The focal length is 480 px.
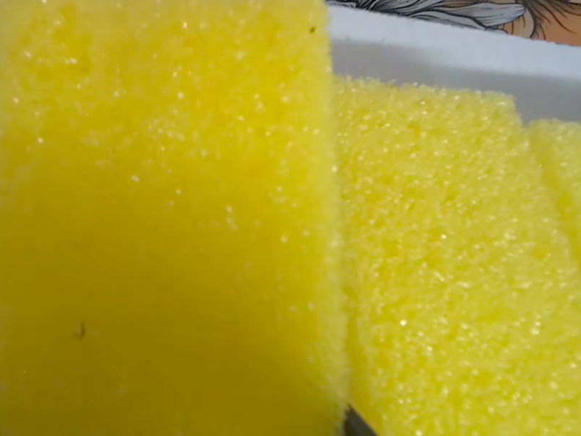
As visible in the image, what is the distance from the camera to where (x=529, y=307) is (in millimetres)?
143

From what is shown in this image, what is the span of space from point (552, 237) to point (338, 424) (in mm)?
88

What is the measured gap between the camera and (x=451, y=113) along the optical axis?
0.523ft

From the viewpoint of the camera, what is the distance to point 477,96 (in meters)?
0.166

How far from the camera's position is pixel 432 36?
0.669 feet

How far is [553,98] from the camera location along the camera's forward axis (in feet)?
0.715

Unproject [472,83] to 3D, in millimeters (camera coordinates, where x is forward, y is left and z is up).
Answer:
(203, -64, 48)

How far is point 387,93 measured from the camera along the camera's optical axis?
15.2 centimetres

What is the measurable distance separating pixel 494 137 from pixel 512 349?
0.057m

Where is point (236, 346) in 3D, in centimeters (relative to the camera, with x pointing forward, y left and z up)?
(9.2, 1.1, -2.2)

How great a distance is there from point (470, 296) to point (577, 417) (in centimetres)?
3.2

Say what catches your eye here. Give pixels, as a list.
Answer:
- yellow sponge (148,191)

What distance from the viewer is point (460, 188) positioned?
0.490ft

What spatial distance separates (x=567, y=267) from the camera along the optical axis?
0.504 feet
